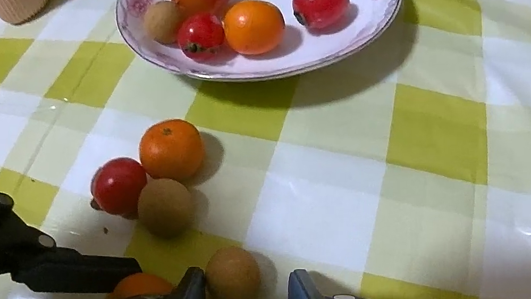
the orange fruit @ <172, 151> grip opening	0.033 m
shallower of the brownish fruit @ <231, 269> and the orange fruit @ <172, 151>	the brownish fruit
